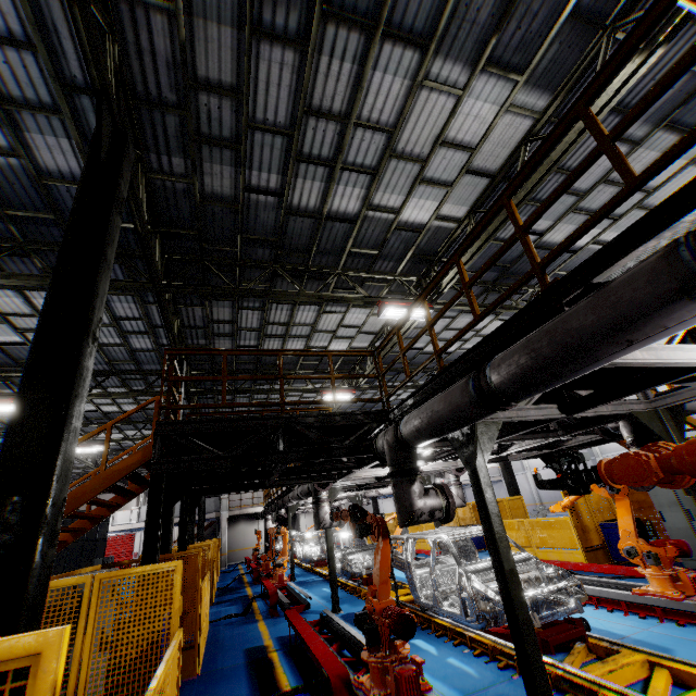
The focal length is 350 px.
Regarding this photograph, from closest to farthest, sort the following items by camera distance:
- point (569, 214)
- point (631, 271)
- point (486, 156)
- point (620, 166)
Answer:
point (631, 271) → point (620, 166) → point (486, 156) → point (569, 214)

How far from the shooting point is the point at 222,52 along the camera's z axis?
17.8 feet

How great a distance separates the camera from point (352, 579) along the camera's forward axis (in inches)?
517

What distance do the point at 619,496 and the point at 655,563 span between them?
1.26 m

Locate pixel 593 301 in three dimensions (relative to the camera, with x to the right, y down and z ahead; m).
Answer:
(1.71, -0.32, 2.42)

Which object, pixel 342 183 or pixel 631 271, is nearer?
pixel 631 271

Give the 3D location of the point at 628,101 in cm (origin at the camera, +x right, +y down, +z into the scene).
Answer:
(565, -497, 702)

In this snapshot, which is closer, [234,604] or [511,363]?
[511,363]

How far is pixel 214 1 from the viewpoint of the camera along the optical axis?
489 centimetres

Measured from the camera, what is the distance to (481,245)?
28.2 feet

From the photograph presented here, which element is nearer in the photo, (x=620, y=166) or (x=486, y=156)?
(x=620, y=166)

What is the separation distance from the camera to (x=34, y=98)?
563 centimetres

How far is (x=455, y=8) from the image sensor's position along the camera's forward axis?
531cm

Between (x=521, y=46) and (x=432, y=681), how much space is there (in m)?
10.4

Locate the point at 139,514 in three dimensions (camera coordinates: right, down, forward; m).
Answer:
(-16.54, 13.26, 27.64)

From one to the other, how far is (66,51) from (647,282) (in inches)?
308

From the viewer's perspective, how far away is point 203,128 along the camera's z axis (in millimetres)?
6398

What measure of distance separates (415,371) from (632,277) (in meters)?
3.72

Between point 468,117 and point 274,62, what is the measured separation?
12.4 feet

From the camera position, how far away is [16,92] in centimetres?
554

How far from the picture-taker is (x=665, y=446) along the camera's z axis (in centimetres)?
182

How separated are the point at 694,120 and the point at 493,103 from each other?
486cm

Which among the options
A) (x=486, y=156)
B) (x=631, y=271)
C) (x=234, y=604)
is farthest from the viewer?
(x=234, y=604)
